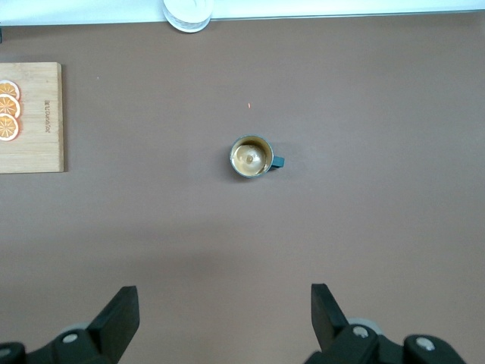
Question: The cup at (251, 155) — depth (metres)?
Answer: Around 0.641 m.

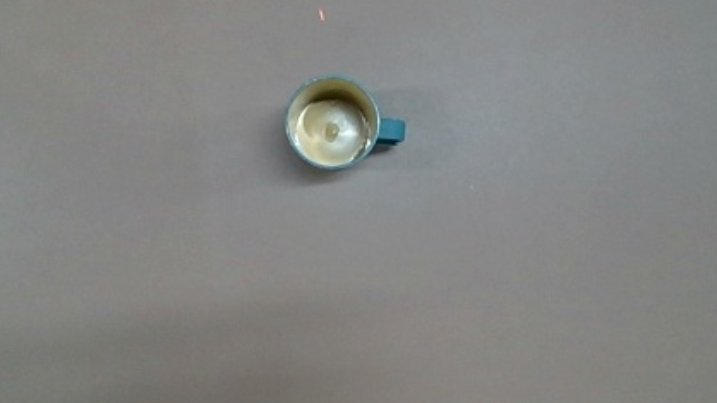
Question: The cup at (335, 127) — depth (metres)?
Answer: Around 0.665 m.

